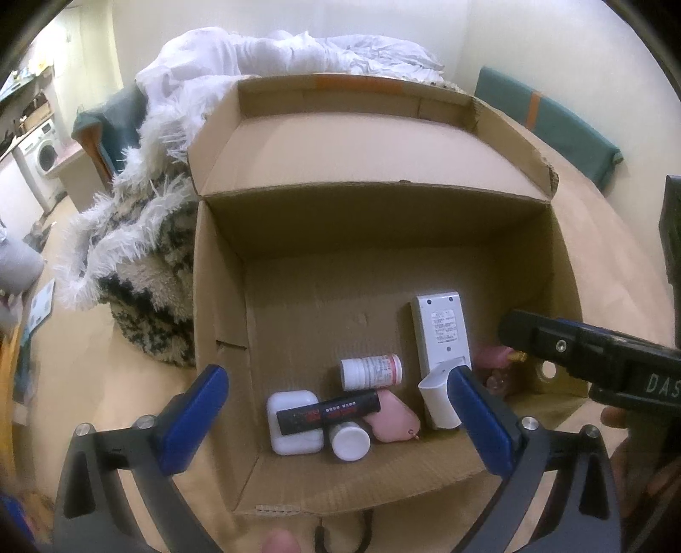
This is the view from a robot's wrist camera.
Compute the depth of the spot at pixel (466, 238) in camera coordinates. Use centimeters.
24.1 cm.

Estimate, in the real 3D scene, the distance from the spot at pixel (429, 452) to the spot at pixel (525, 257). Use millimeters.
206 mm.

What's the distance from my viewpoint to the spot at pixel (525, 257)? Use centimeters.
21.7 cm.

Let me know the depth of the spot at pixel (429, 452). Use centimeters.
15.7 cm.

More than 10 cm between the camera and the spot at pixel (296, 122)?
Yes.

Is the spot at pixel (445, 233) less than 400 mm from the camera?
Yes.

